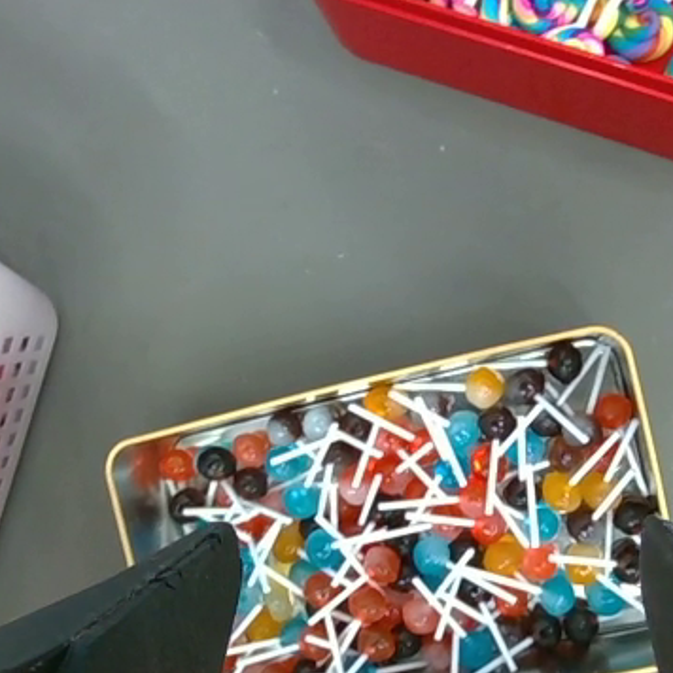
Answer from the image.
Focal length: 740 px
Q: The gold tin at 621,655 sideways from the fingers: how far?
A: 6.8 cm right
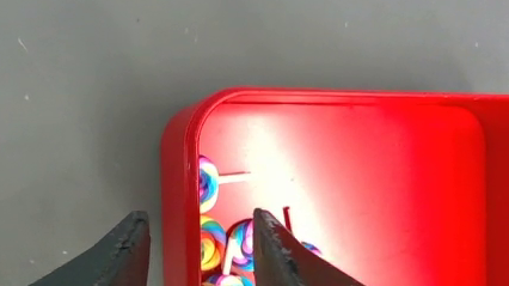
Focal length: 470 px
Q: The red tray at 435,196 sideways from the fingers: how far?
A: 12.8 cm right
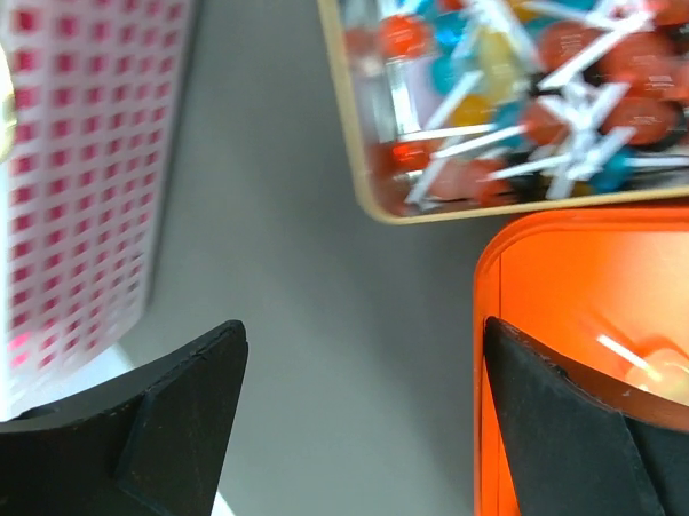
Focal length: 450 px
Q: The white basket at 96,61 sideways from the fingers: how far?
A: 9.1 cm left
